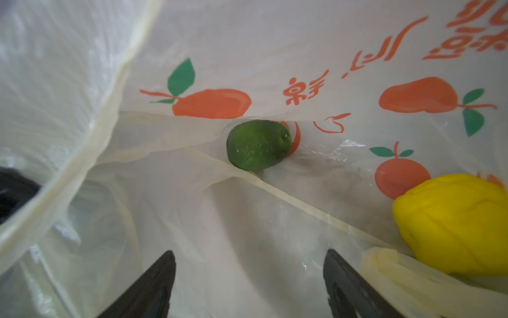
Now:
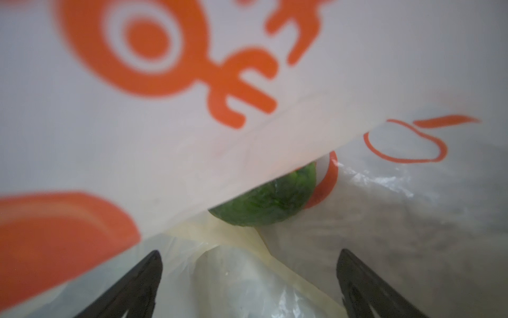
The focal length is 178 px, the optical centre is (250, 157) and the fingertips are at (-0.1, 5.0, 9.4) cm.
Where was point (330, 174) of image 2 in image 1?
[296, 139]
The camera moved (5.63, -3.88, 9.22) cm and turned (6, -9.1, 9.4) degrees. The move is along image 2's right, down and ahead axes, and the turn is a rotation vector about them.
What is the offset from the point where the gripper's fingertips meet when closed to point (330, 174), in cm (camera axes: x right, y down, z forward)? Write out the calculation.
Same point in image 1: (296, 139)
Lens distortion: small, but non-square pixels can throw off triangulation
Depth ~ 12.6 cm
Right of the camera = (x - centre x) * depth / focal length = (330 - 250) * 12.6 / 178 = 5.7 cm
Down from the camera = (y - centre y) * depth / focal length = (174 - 157) * 12.6 / 178 = 1.2 cm
From the fingertips = (right, down, depth) - fingertips = (5.7, 1.2, 12.6) - (-0.1, 5.0, 9.4) = (5.8, -3.8, 3.2) cm
Between the fingers? no
